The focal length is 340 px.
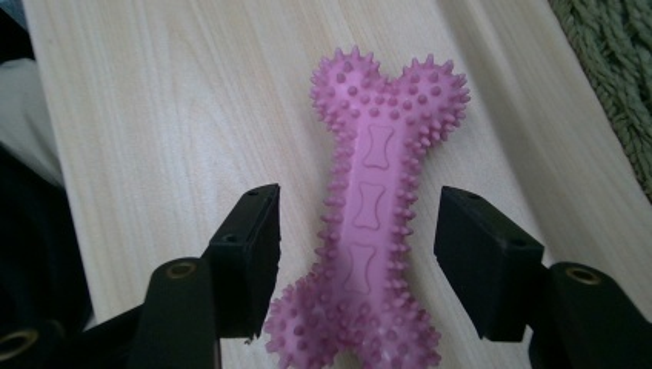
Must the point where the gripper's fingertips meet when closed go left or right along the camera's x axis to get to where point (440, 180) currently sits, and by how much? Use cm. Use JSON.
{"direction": "right", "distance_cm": 3.9}

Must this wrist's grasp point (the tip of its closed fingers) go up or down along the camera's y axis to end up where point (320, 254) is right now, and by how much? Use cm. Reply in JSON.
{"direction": "down", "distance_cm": 1.8}

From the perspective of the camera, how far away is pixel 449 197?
91mm

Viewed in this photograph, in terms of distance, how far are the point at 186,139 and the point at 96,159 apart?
0.044 meters

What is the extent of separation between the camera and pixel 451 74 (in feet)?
0.392

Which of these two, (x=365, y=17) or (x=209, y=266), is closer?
(x=209, y=266)

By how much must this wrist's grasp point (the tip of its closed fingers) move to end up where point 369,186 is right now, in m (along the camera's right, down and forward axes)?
(0.006, -0.006, 0.001)

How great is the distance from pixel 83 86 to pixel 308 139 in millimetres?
113

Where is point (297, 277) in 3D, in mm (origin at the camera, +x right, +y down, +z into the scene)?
(-11, 38, 137)

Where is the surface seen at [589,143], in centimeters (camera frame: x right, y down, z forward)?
(10.8, -1.7, 13.6)

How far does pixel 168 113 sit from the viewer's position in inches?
6.04

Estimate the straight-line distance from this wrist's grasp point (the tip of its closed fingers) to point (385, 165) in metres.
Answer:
0.017

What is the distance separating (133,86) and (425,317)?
160mm

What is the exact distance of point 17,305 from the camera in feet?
0.711

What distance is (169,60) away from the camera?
0.158m

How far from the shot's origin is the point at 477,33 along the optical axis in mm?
148

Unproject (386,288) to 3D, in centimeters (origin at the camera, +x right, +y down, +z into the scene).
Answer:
(2.0, 3.4, 10.8)

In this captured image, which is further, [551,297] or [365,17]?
[365,17]

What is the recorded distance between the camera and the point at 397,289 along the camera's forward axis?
0.110 m

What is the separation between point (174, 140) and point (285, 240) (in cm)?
6.8

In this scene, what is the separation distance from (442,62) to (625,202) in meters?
0.092

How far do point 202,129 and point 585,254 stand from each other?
0.167 m

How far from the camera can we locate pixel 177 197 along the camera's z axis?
0.481ft

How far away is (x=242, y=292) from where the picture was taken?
2.77 inches

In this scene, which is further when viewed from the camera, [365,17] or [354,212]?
[365,17]

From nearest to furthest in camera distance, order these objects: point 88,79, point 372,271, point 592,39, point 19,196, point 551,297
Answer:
point 551,297
point 372,271
point 592,39
point 88,79
point 19,196

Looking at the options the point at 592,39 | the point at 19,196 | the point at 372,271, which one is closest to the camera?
the point at 372,271
